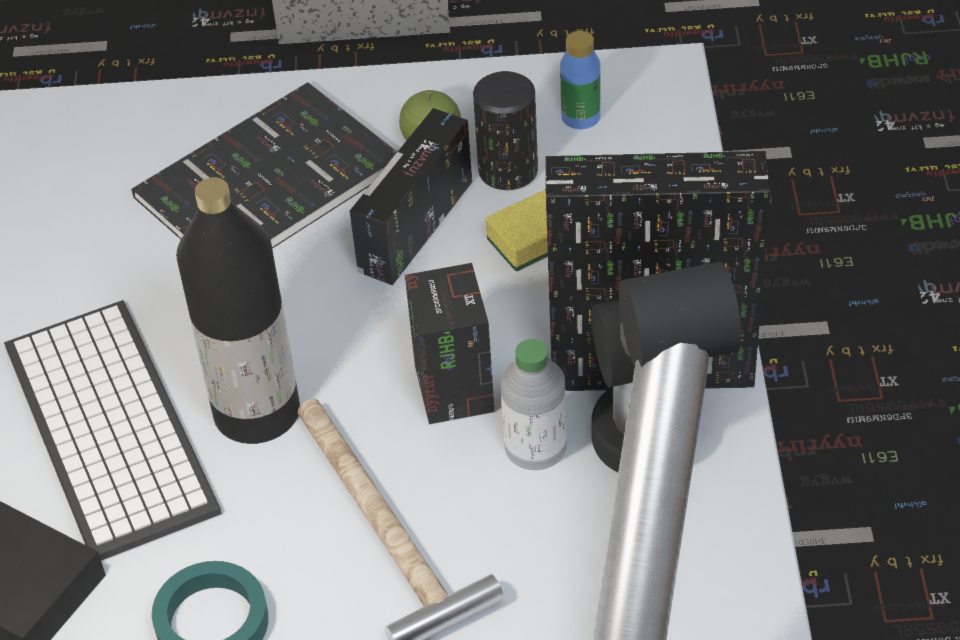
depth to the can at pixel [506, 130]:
2.19 meters.
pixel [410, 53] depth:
3.49 meters.
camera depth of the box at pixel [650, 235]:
1.90 meters.
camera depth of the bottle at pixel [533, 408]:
1.93 meters.
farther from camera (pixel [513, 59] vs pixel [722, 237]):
Pixel [513, 59].
